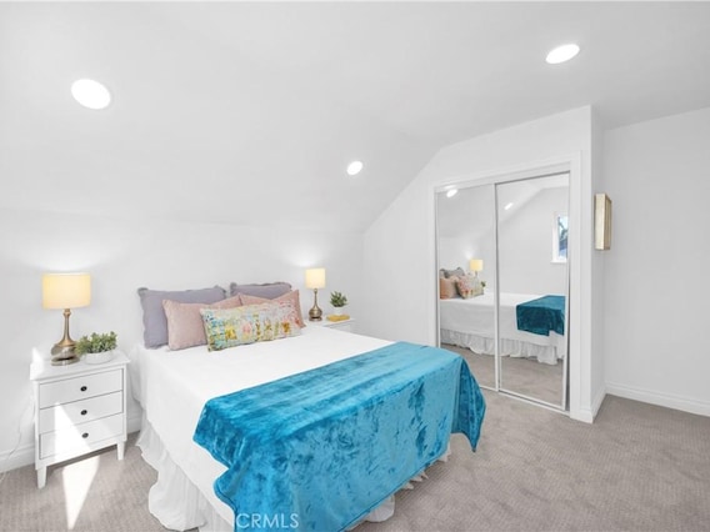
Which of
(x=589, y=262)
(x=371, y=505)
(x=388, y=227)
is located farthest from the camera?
(x=388, y=227)

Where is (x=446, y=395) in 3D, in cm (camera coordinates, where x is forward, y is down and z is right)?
(213, 78, 55)

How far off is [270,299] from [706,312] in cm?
372

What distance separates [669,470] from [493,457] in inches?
40.2

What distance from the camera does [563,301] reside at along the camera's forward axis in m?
2.98

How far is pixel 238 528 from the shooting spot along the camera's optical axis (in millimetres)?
1275

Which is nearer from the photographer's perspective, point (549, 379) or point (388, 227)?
point (549, 379)

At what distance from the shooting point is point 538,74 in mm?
2341

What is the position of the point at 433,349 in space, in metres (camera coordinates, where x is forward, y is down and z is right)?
(2.42, 0.57, 0.54)

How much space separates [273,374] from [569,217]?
261cm

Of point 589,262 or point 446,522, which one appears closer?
point 446,522

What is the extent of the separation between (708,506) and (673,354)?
1.63 m

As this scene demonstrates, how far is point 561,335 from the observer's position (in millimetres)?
3004

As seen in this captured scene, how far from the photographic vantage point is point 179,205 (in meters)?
2.84

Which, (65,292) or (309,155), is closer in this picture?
(65,292)

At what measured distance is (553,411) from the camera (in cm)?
299

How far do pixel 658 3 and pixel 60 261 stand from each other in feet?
12.3

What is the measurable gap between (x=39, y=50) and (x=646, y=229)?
446 cm

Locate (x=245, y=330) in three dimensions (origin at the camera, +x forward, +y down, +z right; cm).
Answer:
(263, 49, -82)

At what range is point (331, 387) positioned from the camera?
1763 mm

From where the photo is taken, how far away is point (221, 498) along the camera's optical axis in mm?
1346

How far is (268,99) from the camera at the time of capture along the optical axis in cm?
235

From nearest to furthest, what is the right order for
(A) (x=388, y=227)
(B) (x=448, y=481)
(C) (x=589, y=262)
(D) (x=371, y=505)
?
(D) (x=371, y=505) → (B) (x=448, y=481) → (C) (x=589, y=262) → (A) (x=388, y=227)
